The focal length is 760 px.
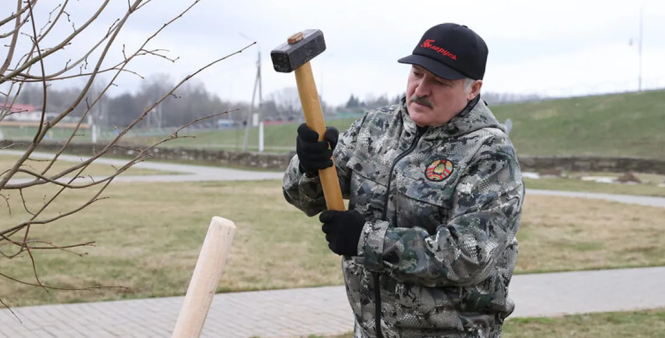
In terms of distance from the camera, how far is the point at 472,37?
2516 mm

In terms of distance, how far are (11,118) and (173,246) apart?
765 cm

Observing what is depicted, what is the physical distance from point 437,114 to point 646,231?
11.9 m

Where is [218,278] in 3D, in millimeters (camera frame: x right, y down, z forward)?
(-352, 336, 2324)

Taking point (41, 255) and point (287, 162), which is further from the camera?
point (287, 162)

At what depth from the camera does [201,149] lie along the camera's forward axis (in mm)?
37402

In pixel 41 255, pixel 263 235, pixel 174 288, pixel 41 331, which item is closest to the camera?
pixel 41 331

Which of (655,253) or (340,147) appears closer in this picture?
(340,147)

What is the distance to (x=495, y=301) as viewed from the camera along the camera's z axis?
2.50 meters

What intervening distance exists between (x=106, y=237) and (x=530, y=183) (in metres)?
16.9

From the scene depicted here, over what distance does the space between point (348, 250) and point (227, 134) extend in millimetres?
62857

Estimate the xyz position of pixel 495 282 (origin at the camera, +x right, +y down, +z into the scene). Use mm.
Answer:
(536, 376, 2502)

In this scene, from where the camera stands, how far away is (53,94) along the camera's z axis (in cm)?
400

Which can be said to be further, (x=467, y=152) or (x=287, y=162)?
(x=287, y=162)

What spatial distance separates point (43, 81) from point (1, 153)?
43.2 metres

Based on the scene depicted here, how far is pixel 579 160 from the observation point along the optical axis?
33.4m

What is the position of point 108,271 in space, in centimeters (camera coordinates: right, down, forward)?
(-260, 119, 871)

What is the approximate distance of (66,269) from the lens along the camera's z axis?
28.8 ft

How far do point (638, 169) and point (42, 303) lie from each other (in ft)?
98.5

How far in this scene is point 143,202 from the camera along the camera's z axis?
16.7 m

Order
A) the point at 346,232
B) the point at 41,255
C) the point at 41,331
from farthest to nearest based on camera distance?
the point at 41,255
the point at 41,331
the point at 346,232

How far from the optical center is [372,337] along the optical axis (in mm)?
2626

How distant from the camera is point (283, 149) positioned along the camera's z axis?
49582mm
